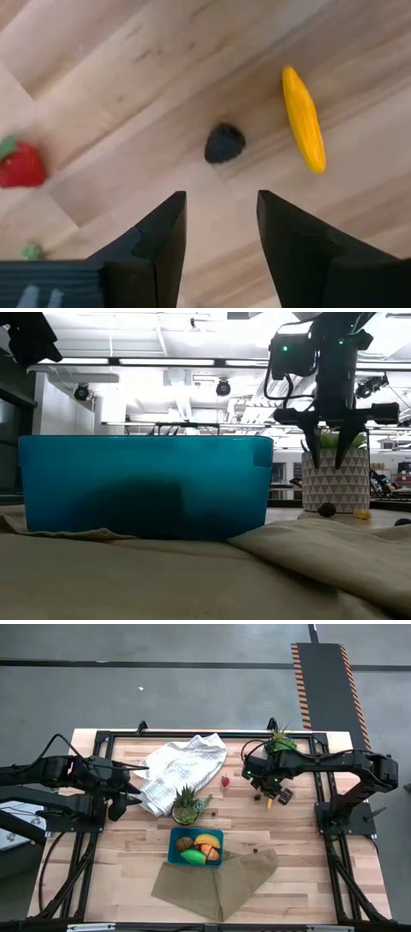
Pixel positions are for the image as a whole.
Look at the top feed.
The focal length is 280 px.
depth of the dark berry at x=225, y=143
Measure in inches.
About 6.5 inches from the camera.
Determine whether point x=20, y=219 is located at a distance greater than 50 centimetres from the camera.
No
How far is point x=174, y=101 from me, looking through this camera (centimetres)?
Roughly 17.7 centimetres from the viewpoint.
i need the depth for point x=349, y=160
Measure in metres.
It's 0.179 metres away.
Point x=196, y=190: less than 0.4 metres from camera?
Yes
